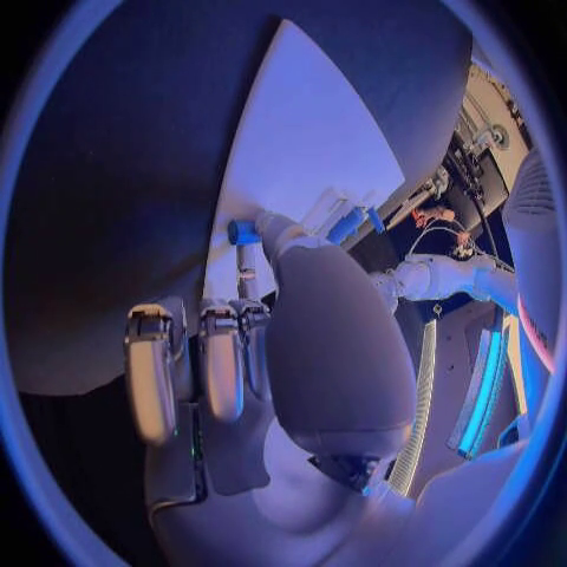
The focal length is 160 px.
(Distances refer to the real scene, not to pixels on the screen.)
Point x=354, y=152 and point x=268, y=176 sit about 8.6 centimeters from each other.
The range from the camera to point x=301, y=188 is 12.3 centimeters.
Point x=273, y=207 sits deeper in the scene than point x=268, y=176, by 3.0 centimeters.
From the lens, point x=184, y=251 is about 10.5 centimeters away.
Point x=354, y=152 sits 11.3 centimeters from the camera.
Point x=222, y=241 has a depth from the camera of 12.2 centimeters.
